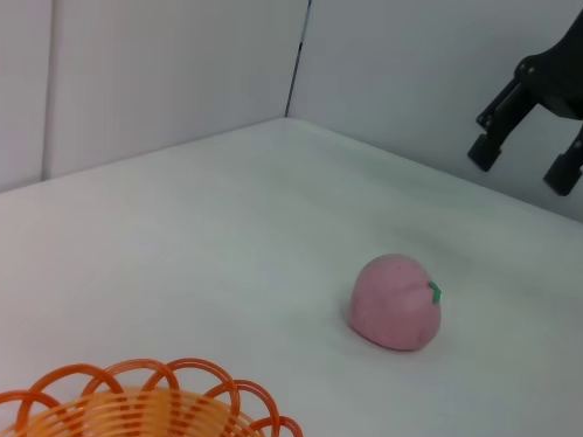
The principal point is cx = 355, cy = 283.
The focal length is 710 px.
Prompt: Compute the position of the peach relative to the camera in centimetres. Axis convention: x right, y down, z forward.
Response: [2.4, 1.2, 43.0]

